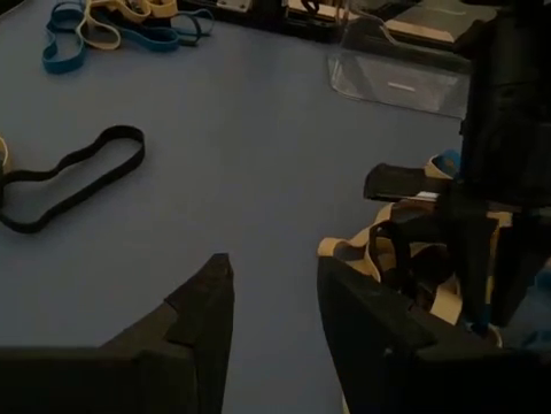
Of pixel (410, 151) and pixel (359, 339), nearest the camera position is pixel (359, 339).
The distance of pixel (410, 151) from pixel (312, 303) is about 25.2 cm.
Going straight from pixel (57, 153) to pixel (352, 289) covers 33.8 cm.
